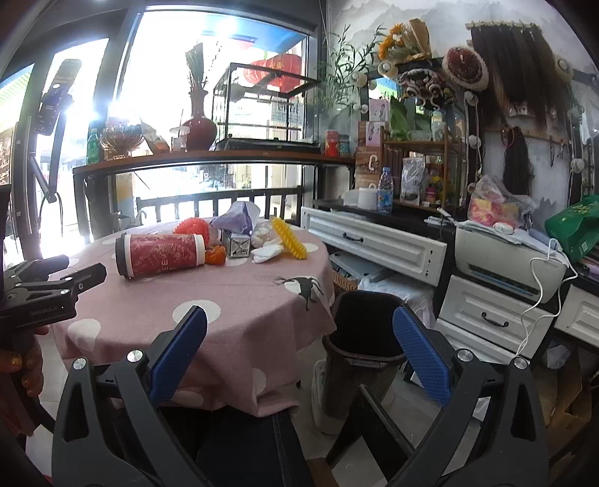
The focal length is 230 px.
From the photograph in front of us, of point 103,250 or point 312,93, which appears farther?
point 312,93

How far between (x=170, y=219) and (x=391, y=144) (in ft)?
4.643

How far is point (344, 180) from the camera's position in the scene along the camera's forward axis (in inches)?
63.09

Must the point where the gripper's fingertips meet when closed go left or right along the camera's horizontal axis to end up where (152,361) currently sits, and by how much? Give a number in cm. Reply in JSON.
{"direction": "left", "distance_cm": 5.7}

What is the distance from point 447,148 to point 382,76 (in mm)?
736

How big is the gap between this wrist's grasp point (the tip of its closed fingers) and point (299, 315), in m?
0.242

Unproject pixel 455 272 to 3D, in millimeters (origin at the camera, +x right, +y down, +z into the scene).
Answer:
(524, 99, 653)

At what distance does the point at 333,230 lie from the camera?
104.2 centimetres

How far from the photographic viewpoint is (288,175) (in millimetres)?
1870

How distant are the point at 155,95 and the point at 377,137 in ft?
4.550

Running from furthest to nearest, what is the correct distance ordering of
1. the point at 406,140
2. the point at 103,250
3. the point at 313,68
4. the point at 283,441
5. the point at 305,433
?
the point at 313,68, the point at 406,140, the point at 305,433, the point at 103,250, the point at 283,441

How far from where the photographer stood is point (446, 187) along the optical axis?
76.7 centimetres

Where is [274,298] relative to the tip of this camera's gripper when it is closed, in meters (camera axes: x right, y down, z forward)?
(-0.041, 0.047, 0.211)

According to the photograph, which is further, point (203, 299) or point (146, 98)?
point (146, 98)

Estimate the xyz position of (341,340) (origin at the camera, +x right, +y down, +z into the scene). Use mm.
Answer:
(141, 337, 740)

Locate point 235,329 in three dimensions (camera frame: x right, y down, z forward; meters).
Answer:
(-0.082, 0.109, 0.267)

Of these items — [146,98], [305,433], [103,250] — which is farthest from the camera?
[146,98]

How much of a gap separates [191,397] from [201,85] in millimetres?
1415

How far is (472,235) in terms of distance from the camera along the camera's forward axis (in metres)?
0.551

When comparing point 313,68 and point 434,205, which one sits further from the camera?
point 313,68

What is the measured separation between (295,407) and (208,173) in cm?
154.7

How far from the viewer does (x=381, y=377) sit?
429 mm

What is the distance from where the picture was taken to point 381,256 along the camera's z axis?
0.839 meters

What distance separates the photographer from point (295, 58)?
166.5cm

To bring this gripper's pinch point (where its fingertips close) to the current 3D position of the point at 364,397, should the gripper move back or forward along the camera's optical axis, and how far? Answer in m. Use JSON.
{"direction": "forward", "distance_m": 0.061}

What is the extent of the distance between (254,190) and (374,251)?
1128mm

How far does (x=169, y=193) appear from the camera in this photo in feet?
4.504
